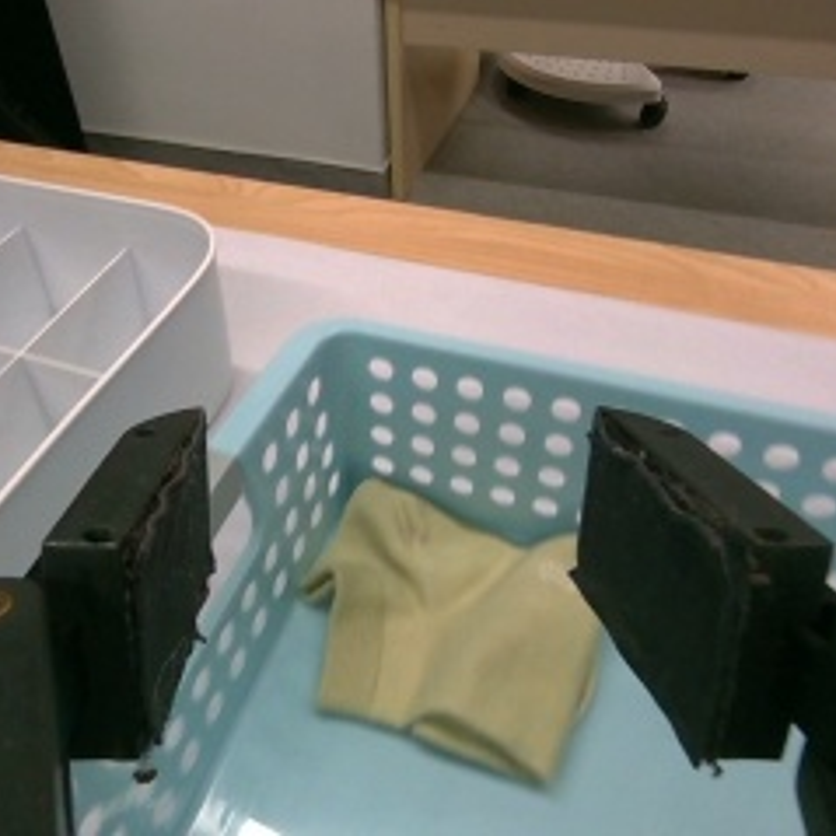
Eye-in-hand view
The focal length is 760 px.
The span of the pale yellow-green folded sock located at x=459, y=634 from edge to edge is 10 cm.
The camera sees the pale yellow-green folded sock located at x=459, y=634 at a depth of 24 cm.
